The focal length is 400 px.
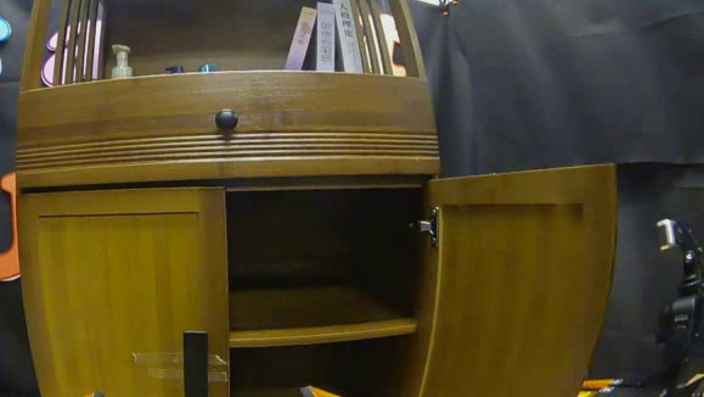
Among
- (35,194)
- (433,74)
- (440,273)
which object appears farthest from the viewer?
(433,74)

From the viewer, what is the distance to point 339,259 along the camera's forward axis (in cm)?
80.7

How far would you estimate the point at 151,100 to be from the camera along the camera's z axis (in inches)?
15.82

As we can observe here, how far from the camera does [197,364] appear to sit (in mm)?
399

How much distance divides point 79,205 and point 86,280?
0.110 metres

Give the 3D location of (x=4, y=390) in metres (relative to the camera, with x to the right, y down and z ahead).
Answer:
(-0.874, 0.598, 0.600)

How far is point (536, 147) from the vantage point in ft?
3.391

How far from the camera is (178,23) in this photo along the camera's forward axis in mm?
761

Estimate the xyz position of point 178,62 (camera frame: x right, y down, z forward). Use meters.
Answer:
(-0.368, -0.362, 0.773)

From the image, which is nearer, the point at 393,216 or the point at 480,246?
the point at 480,246

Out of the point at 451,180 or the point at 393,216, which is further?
the point at 393,216

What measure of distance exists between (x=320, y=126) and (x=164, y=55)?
1.784 feet

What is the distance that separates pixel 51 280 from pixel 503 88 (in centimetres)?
124.1

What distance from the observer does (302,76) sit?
0.464 metres

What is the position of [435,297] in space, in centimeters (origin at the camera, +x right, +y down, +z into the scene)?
(12.0, 14.5, 50.6)

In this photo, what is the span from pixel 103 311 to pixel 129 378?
11.4 centimetres

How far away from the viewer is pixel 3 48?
0.615 metres

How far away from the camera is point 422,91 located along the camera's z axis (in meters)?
0.499

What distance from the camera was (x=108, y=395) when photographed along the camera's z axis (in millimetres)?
385

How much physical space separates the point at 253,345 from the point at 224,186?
228mm

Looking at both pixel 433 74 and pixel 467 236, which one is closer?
pixel 467 236

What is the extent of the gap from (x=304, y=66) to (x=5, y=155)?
0.728m

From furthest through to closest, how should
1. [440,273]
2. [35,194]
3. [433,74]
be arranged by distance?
[433,74] → [440,273] → [35,194]
